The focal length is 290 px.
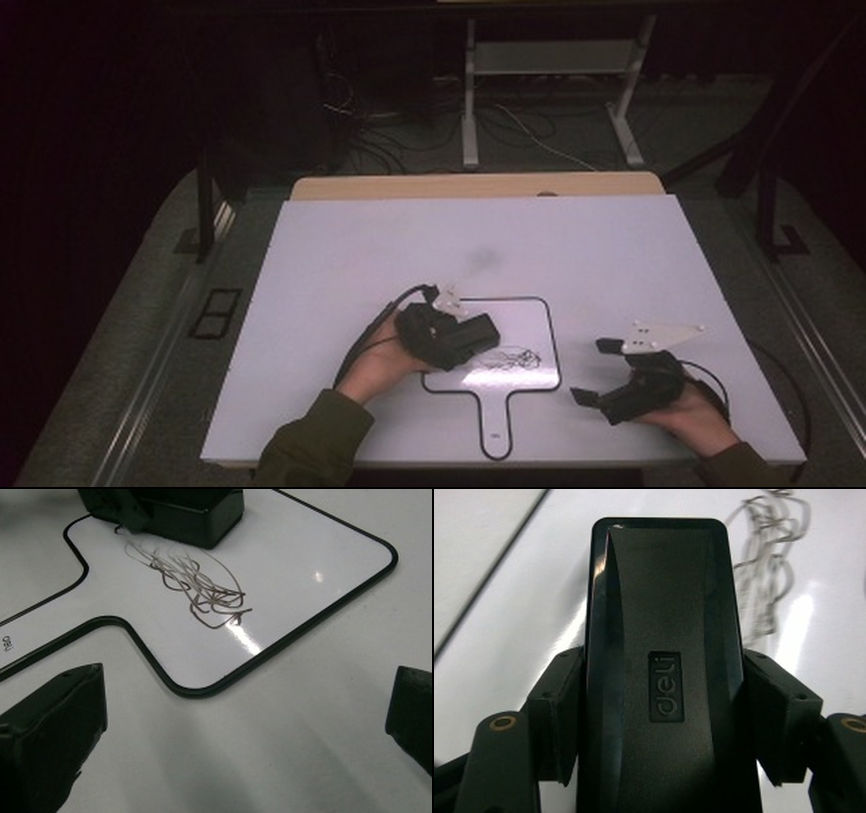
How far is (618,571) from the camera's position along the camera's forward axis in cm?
8.8

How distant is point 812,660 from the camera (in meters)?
0.124

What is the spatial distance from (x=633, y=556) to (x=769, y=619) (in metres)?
0.071

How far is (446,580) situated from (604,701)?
111mm

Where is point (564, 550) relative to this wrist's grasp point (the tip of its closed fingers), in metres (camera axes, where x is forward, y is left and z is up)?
(0.023, 0.044, 0.055)

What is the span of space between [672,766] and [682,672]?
0.079 ft

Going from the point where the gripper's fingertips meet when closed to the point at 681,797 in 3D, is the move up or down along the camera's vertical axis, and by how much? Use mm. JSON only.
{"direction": "down", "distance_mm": 27}

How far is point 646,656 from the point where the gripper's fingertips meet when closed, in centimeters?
3.4

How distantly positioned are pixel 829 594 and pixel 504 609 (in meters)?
0.145

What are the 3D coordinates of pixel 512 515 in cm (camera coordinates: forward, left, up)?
(14.6, 7.0, 7.0)

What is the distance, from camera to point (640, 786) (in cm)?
6.9

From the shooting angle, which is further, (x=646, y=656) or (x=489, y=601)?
(x=489, y=601)

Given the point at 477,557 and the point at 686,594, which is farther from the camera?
the point at 477,557

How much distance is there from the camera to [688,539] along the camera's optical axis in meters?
0.093

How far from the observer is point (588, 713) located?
0.075 metres

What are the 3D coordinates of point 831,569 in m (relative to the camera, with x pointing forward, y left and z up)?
(0.139, -0.084, 0.038)

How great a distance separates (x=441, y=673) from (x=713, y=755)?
111mm

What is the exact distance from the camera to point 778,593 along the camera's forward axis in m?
0.134

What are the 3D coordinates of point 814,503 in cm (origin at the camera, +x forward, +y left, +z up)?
(15.2, -8.3, 7.5)

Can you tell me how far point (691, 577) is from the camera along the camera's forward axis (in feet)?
0.292

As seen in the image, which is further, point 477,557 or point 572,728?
point 477,557

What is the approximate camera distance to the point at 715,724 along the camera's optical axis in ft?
0.249

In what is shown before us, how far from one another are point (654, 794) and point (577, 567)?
4.06 inches

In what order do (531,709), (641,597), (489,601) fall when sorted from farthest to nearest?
(489,601) → (641,597) → (531,709)

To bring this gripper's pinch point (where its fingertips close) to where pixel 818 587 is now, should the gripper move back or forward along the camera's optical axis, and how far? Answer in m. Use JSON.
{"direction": "forward", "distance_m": 0.022}

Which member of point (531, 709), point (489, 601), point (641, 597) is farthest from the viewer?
point (489, 601)

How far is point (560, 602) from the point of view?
12.8 centimetres
